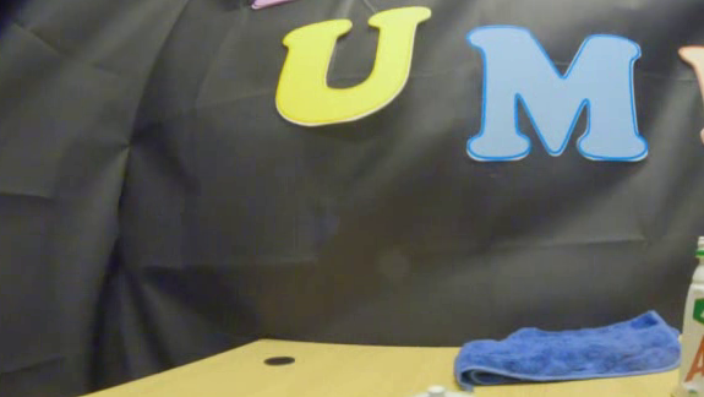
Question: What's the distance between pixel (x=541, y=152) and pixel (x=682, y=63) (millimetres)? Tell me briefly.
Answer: Roughly 416 millimeters in a straight line.

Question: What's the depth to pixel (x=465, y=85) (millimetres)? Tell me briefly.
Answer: About 713 millimeters from the camera.

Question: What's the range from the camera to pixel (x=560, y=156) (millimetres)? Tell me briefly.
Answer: 618 millimeters or so.

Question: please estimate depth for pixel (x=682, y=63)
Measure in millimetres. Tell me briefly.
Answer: Estimated at 554 millimeters.

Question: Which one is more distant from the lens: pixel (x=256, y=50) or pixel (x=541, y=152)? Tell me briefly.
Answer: Pixel (x=256, y=50) is farther.

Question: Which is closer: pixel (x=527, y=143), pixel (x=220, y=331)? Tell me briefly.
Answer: Closer: pixel (x=527, y=143)

